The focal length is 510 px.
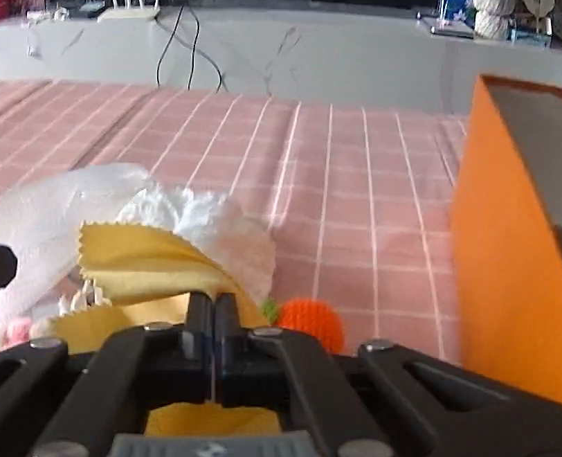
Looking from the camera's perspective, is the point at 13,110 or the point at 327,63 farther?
the point at 327,63

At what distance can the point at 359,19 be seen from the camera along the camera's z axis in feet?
5.109

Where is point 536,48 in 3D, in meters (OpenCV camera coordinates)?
(0.812, -0.534, 1.413)

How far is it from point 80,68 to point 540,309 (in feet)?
5.540

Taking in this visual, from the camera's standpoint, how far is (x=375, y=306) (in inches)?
12.41

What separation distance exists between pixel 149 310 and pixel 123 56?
1.585m

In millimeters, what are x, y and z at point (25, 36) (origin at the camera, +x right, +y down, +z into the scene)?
(-857, -646, 1522)

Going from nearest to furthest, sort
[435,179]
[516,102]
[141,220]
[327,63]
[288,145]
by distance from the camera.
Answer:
[141,220] → [516,102] → [435,179] → [288,145] → [327,63]

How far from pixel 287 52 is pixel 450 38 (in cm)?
50.1

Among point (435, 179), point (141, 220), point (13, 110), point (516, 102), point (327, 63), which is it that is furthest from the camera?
point (327, 63)

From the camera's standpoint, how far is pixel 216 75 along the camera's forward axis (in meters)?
1.553

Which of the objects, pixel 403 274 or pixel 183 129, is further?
pixel 183 129

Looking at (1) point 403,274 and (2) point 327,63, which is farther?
(2) point 327,63

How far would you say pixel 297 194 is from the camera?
1.384 ft

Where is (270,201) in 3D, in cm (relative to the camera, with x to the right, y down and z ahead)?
(-0.8, -2.2, 41.2)

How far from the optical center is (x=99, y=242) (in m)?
0.148

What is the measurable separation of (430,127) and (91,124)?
376 millimetres

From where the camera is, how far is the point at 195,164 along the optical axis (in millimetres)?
464

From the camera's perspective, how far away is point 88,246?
0.148m

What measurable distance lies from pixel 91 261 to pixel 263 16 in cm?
151.8

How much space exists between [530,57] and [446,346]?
144.7cm

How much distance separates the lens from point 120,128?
52.3cm

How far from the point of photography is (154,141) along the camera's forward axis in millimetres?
499
